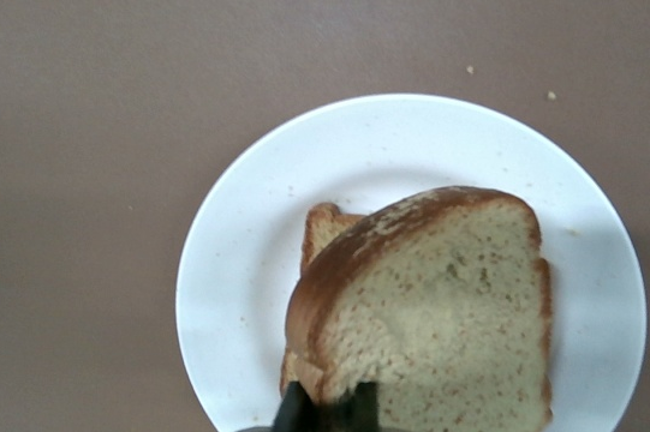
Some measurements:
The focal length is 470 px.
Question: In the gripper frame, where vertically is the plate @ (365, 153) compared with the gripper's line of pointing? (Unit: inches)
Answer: Up 4 inches.

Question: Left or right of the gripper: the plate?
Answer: Right.

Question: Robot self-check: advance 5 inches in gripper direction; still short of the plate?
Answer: No.

